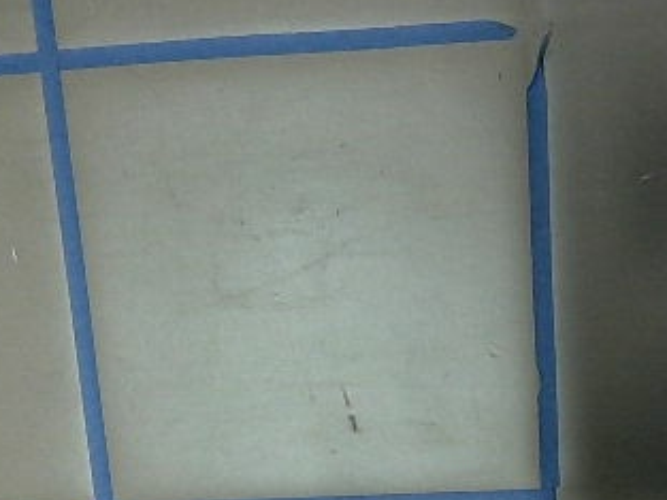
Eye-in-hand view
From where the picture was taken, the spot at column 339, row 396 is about 0.511 metres away.
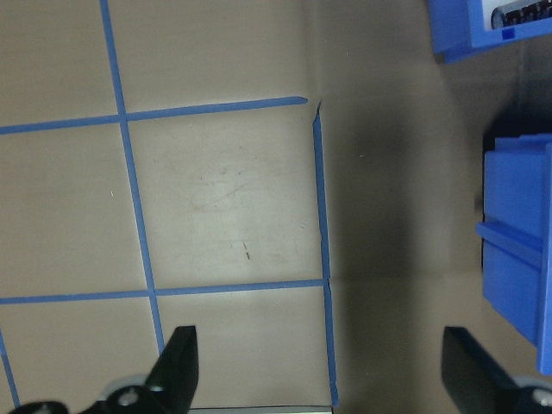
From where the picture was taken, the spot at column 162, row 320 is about 0.557 metres away.
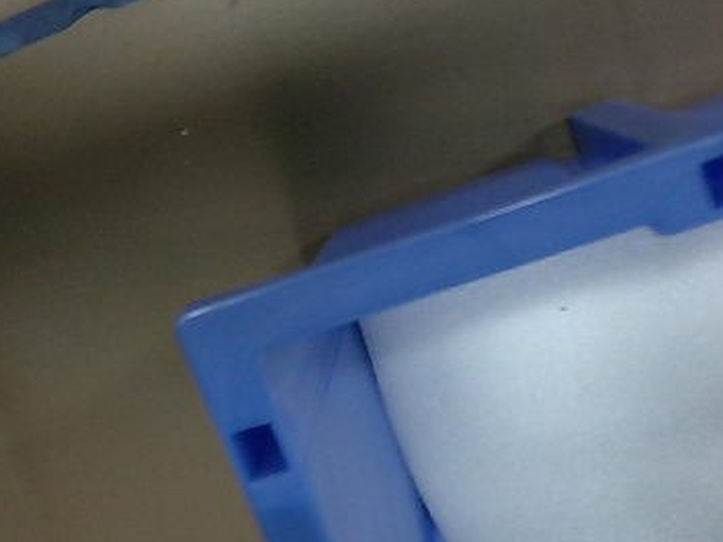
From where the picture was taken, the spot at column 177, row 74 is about 0.296 metres away.
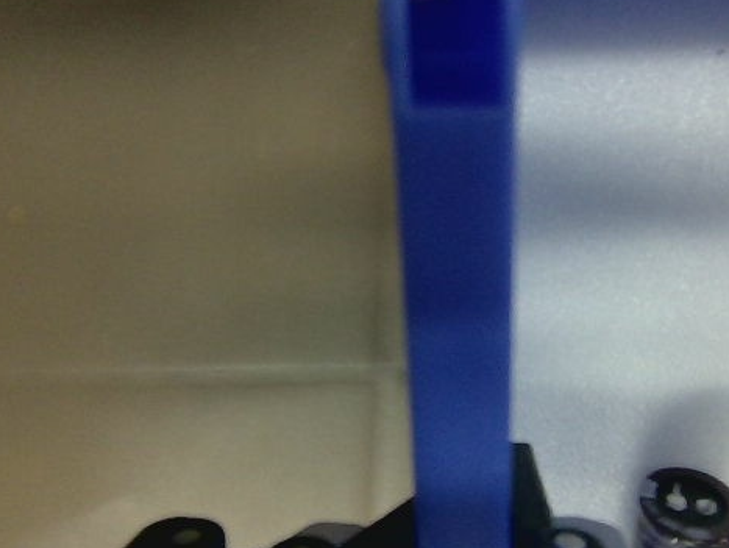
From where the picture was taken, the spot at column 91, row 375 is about 0.311 metres away.
